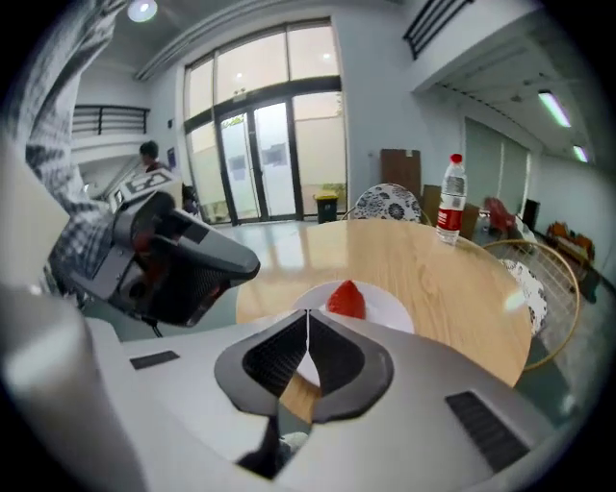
**Of the surface at (389, 255) and the surface at (226, 224), which is a longer way from the camera?**
surface at (226, 224)

**Is the surface at (231, 282) in excess of 0.3 metres from the lens?**
no

**What's the distance to the surface at (363, 145) from the camera position (m)? No need to be exact. Number only.**
2.0

**how far the surface at (323, 126) from the surface at (231, 282)
Report lengths in m. No need to be exact. Number only.**
3.0

**How far is the surface at (254, 232) to the surface at (389, 255) (m)? No need to be exact. Number only.**
2.8

**What depth does the camera see the surface at (254, 232) at (m)? No need to be exact. Number only.**
2.8

**Which is the more distant of the surface at (218, 255) and the surface at (323, 126)?**
surface at (323, 126)

